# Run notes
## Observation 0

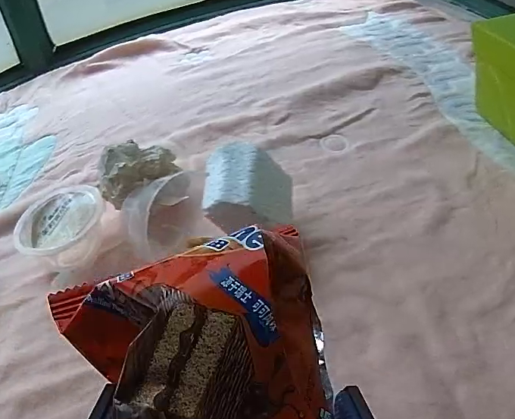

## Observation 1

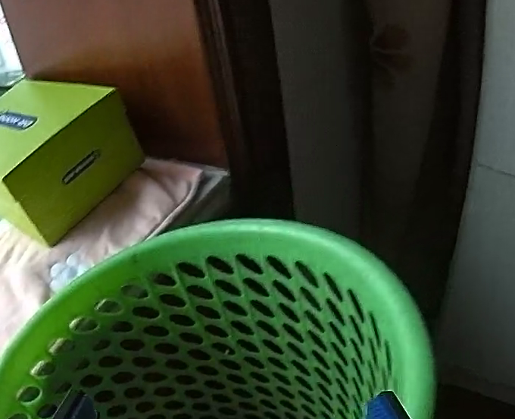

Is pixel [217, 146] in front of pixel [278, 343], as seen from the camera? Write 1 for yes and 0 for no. 0
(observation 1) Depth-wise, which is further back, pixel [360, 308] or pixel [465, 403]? pixel [465, 403]
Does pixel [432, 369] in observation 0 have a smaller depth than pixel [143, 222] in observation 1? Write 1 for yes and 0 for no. 1
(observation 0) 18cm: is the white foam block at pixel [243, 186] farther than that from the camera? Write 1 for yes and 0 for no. 1
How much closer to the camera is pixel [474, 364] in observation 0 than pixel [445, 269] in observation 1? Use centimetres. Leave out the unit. 58.7
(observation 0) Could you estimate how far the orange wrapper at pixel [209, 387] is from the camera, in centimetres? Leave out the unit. 9.5
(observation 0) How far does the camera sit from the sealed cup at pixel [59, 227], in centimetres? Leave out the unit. 30.1
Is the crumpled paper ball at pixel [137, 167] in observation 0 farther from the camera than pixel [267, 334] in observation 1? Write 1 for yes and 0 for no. 0
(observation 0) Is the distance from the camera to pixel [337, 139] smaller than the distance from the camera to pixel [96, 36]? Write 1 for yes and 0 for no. 1
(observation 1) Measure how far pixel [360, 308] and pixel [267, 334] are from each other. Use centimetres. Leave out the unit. 11.6
